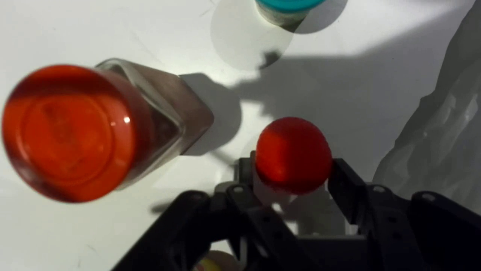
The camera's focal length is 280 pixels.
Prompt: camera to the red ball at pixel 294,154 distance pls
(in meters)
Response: 0.141 meters

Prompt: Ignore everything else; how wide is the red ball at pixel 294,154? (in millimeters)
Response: 41 millimeters

